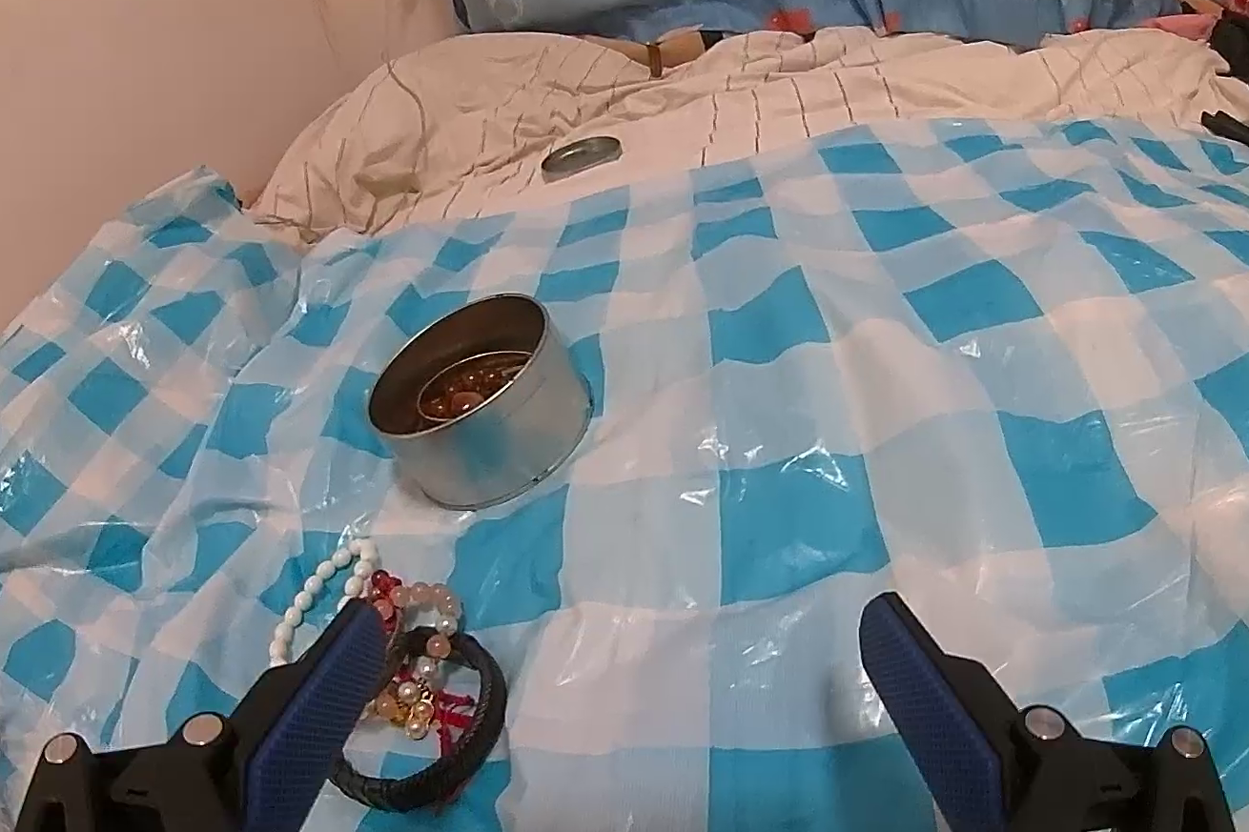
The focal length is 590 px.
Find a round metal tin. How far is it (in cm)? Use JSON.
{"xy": [482, 414], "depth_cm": 23.0}
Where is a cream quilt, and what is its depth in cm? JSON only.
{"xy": [811, 90], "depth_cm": 60.8}
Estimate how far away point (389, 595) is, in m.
0.214
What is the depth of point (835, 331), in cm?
24.0
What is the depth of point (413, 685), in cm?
17.6
